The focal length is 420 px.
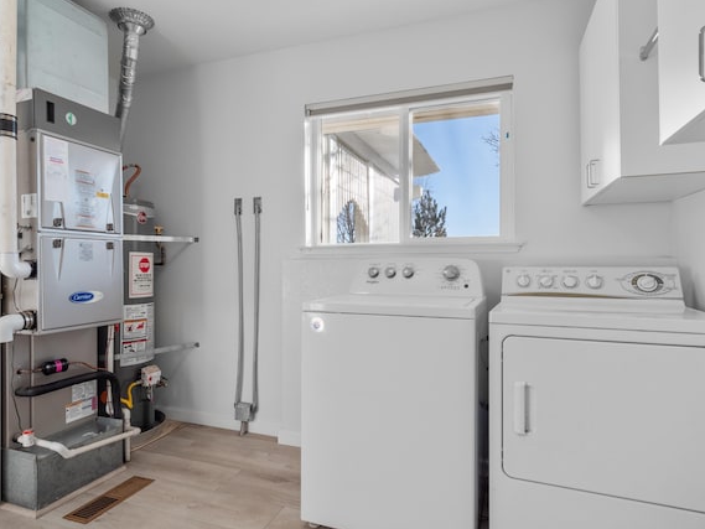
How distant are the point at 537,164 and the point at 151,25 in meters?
2.21

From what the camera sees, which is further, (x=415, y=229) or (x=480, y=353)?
(x=415, y=229)

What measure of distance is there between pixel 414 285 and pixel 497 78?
1.17 metres

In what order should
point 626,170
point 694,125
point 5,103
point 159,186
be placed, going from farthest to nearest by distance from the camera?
point 159,186 → point 5,103 → point 626,170 → point 694,125

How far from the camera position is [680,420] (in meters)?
1.23

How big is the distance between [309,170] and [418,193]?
693mm

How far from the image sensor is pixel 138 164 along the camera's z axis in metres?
3.04

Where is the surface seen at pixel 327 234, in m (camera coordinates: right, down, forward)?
(-0.16, -0.19, 2.67)

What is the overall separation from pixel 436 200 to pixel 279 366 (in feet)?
4.54

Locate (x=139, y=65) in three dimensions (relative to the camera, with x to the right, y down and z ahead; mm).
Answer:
(-1447, -1352, 2874)

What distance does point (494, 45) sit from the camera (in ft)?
7.25

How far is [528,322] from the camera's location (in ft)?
4.64

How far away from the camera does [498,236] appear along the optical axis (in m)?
2.25

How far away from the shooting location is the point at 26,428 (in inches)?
72.1

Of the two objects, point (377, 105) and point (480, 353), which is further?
point (377, 105)

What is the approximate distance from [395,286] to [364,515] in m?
1.00

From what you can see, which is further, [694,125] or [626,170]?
[626,170]

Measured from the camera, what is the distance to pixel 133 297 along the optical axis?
2465mm

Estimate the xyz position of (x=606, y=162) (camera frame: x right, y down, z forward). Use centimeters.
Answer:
(91, -36, 153)

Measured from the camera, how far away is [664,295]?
159 centimetres

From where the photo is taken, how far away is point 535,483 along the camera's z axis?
1.38 meters

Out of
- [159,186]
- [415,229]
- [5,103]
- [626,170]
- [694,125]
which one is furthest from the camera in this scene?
[159,186]

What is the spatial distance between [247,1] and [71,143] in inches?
43.8
